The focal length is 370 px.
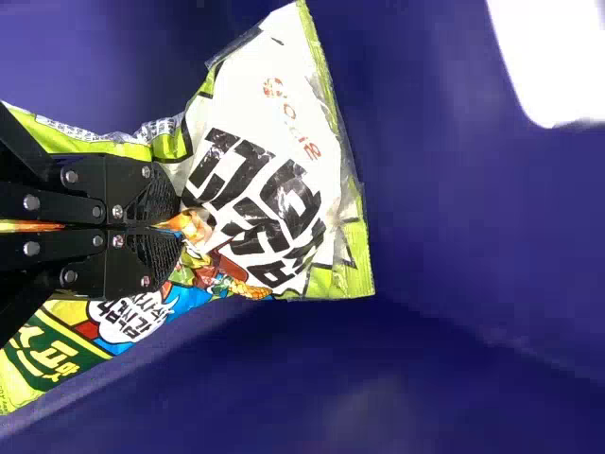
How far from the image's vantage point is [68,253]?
10.6cm

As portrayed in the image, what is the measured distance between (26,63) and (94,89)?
0.114 feet

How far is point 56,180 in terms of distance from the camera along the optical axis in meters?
0.11

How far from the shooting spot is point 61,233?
10.4 cm

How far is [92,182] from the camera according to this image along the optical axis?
114 millimetres

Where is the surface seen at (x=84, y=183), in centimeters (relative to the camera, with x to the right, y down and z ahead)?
(-6.7, -1.2, 11.2)

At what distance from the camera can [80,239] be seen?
110 mm

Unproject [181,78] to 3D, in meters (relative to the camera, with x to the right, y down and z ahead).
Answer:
(-0.083, -0.097, 0.245)

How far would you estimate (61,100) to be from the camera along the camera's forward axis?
219 millimetres

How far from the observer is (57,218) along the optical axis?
10.3 centimetres

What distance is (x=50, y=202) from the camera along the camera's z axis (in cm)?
10.1

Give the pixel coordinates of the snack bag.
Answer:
(256, 188)

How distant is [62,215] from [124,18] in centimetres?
18.2
